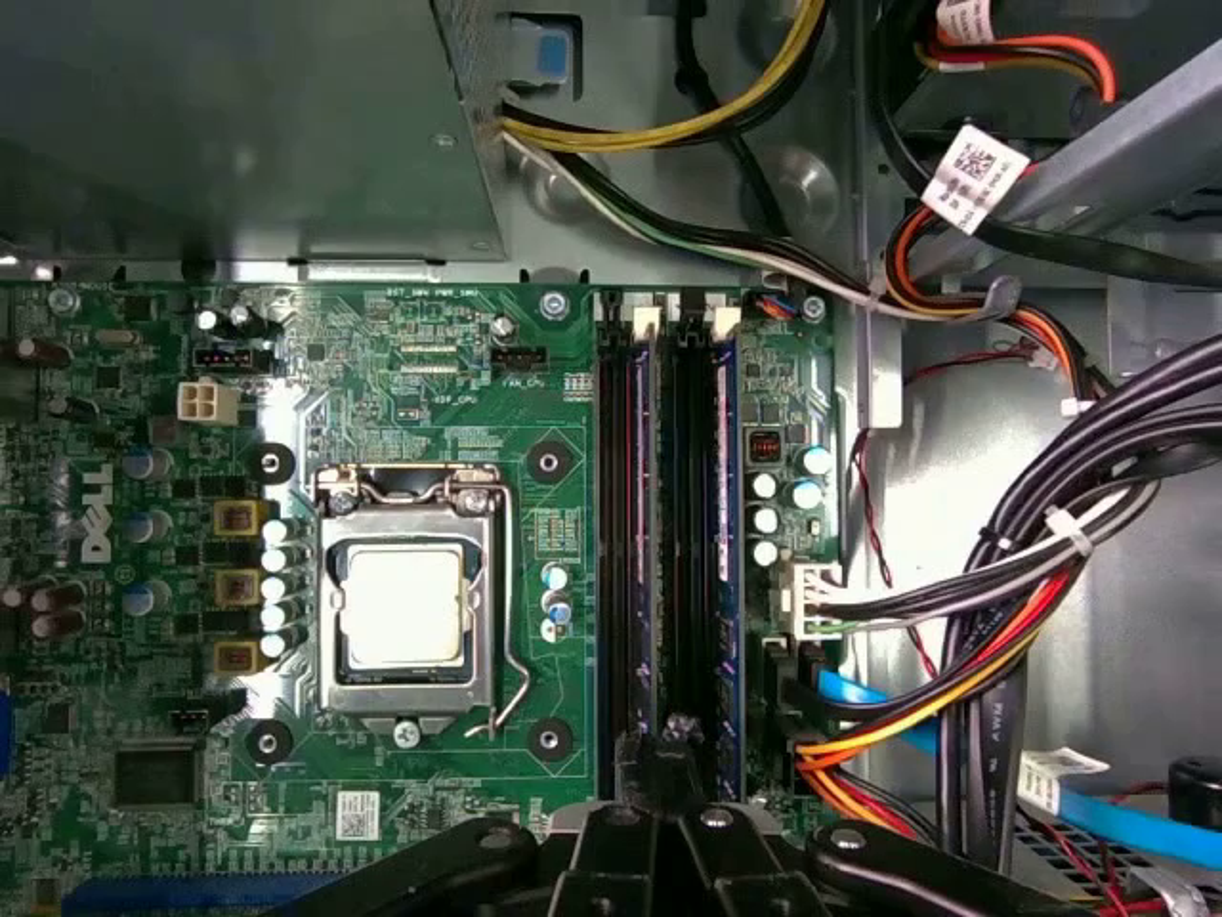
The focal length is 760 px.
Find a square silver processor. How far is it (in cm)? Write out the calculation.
Location: (405, 591)
Endpoints: (342, 608), (464, 605)
Span in the image = √((464 − 342)² + (608 − 605)²) = 122 px
Physical span ≈ 3.2 cm
Depth = focal length × physical span ÷ span in the image = 760 × 3.2 ÷ 122 = 19.9 cm
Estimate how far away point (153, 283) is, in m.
0.205
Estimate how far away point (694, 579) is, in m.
0.204
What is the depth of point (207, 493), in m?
0.203
